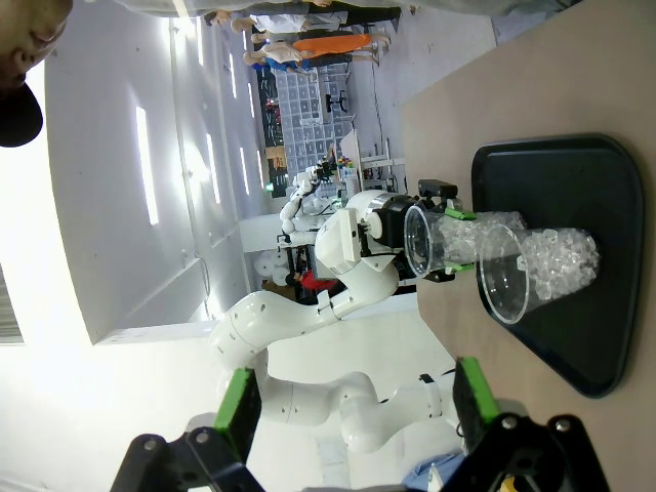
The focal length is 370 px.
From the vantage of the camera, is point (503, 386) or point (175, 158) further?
point (175, 158)

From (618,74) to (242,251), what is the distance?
19.700ft

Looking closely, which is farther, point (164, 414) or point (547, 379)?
point (164, 414)

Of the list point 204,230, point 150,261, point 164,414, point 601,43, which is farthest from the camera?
point 204,230

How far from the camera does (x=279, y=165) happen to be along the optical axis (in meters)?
6.577

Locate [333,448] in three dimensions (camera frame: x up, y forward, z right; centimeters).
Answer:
(-123.8, 213.3, 3.5)

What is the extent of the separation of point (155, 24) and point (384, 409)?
425.1 cm

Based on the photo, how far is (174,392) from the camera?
6.443 ft

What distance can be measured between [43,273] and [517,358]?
8.201 feet

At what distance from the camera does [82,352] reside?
190.4 centimetres

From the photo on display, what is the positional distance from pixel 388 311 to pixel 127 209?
2262 mm

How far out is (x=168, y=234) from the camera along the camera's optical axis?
346.8 centimetres

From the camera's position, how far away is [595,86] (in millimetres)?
248

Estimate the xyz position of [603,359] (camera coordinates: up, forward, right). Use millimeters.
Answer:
(-106, 290, 282)

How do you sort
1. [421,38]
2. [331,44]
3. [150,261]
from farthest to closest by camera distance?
[331,44] → [150,261] → [421,38]

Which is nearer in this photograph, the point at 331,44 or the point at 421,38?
the point at 421,38

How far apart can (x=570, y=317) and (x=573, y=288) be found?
8.2 centimetres

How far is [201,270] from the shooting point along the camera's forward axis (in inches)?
167.80

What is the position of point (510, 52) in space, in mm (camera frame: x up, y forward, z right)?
(255, 370, 229)

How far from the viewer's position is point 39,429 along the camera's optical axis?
75.60 inches

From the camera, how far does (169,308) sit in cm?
331.9

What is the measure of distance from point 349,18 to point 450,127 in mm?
3173

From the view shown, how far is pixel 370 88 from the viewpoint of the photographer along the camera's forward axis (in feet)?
15.493
